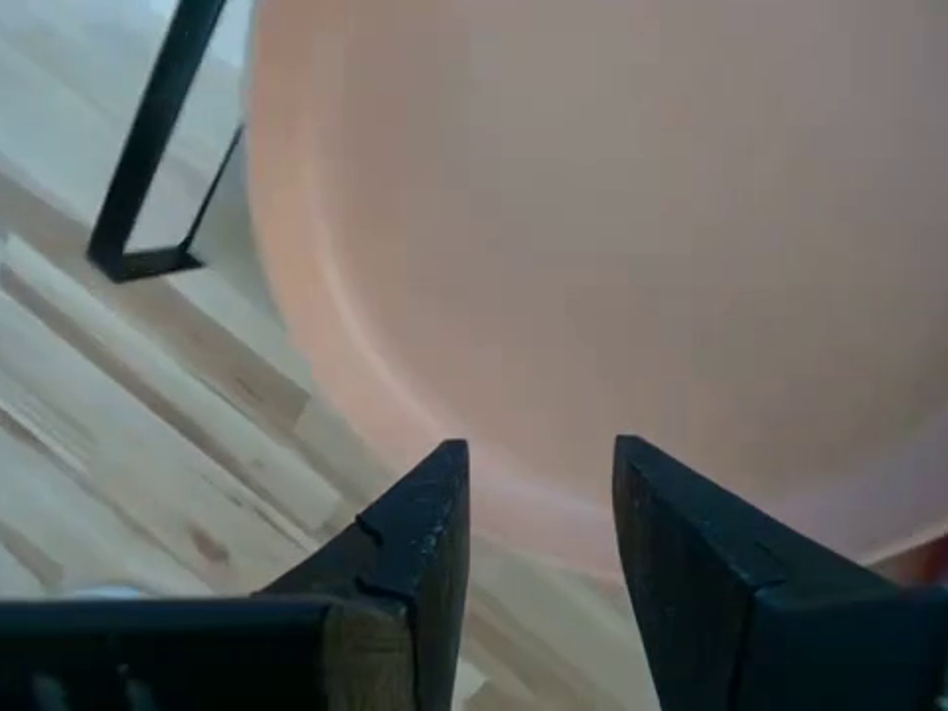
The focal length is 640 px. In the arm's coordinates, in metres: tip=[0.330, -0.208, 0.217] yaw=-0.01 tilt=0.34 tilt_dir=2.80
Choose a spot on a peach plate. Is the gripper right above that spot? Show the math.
Peach plate: pixel (668, 257)
Spot straight below the gripper: (602, 368)
Gap right in the image: about 0.015 m
Gap up in the image: about 0.030 m
Image right, in the arm's axes = (cos(yaw), sin(yaw)) = (cos(-0.01), sin(-0.01)) = (1.000, -0.010)
Image up, in the arm's axes = (-sin(yaw), cos(yaw)) = (0.010, 1.000)
Move = gap right * image right + gap up * image up = 0.015 * (1.000, -0.010) + 0.030 * (0.010, 1.000) = (0.015, 0.030) m
Goal = tip + move = (0.330, -0.208) + (0.015, 0.030) = (0.345, -0.178) m
Length of the move = sqrt(0.015^2 + 0.030^2) = 0.034 m
Lined up (within 0.02 m)? 0.034 >= 0.02, so no
